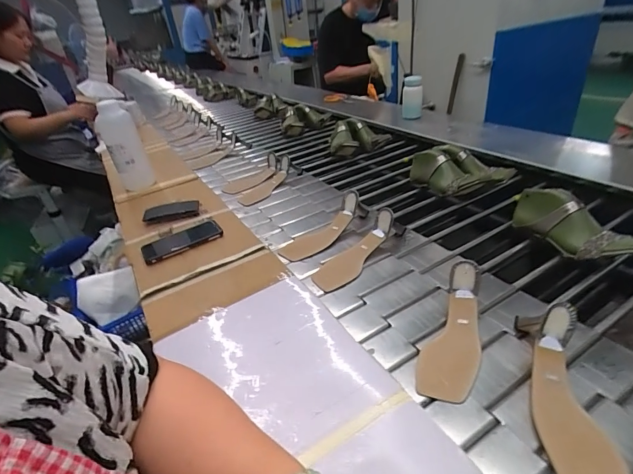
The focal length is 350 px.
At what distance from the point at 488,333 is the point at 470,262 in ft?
0.361

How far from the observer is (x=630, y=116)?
104.3 centimetres

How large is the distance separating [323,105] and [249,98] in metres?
0.567

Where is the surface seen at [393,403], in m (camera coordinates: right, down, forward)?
(0.089, 0.193, 0.410)

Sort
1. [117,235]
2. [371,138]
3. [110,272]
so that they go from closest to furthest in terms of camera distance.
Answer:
[110,272] → [117,235] → [371,138]

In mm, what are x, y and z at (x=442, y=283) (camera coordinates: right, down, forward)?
(226, 83, 633)

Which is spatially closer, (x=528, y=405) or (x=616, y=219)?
(x=528, y=405)

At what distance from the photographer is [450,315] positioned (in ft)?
1.842

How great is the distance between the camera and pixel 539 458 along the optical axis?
387 mm

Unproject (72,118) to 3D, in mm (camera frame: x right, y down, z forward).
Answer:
(-1199, -582, 1742)

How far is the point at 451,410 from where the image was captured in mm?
442

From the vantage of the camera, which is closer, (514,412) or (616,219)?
(514,412)

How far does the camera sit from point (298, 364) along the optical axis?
0.473 m

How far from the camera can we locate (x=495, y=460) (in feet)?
1.268

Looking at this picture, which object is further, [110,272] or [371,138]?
[371,138]

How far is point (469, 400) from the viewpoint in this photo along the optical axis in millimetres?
449

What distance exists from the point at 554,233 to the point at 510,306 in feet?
0.657

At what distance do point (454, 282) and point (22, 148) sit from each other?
2.007 meters

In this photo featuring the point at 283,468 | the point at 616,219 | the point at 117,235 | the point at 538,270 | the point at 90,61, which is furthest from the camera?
the point at 90,61

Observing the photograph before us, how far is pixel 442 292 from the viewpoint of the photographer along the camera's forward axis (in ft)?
2.026

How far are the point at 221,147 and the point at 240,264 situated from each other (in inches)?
34.60

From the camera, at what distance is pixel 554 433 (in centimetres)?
40.0

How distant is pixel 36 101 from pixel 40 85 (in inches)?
4.53
